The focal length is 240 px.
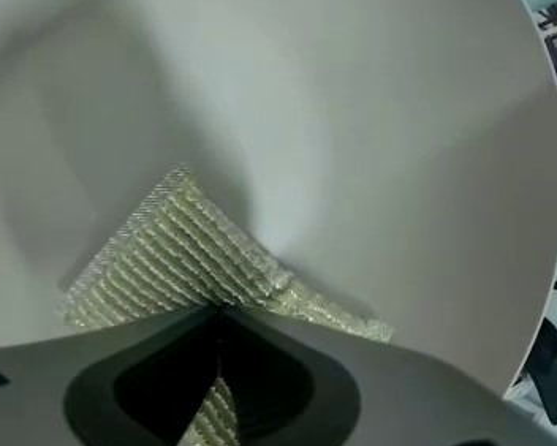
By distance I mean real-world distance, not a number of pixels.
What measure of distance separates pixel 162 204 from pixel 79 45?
4.07 inches

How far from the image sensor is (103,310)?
0.11 m

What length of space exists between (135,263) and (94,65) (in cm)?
11.0

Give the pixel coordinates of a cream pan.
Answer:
(195,30)

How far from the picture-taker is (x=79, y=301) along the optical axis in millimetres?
103

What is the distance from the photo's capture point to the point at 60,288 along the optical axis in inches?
4.17

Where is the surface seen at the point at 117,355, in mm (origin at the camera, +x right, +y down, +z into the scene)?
(-44, 40, 56)

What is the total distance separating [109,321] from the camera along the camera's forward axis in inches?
4.36

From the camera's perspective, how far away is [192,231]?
0.12m

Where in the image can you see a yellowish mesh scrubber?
(173, 253)

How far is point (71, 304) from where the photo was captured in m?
0.10

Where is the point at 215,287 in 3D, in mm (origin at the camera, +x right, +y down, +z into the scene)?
(-32, 35, 124)

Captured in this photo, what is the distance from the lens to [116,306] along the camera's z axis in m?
0.11

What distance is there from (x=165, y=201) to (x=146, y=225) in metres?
0.02

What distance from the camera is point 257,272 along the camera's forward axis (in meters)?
0.13
